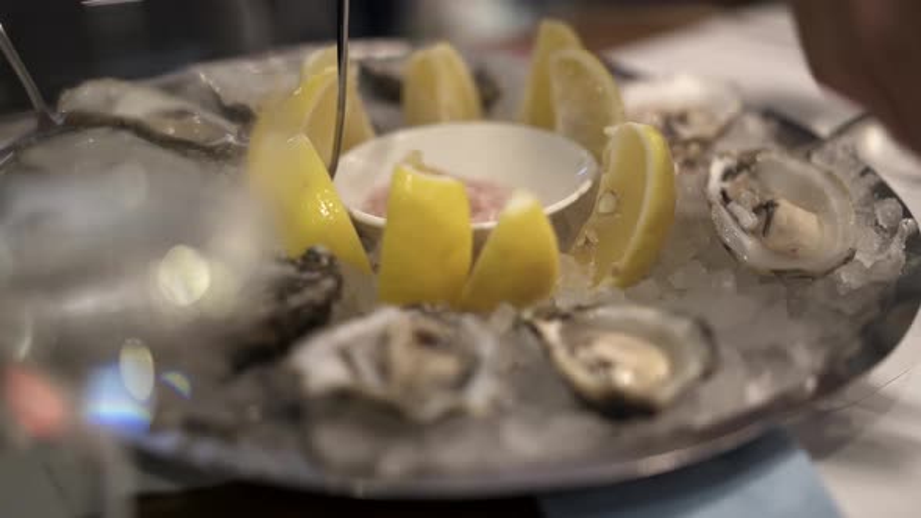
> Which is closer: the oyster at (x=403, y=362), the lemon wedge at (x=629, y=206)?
The oyster.
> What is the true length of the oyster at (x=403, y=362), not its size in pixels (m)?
Around 0.076 m.
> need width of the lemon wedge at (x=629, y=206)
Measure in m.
Around 0.036 m.
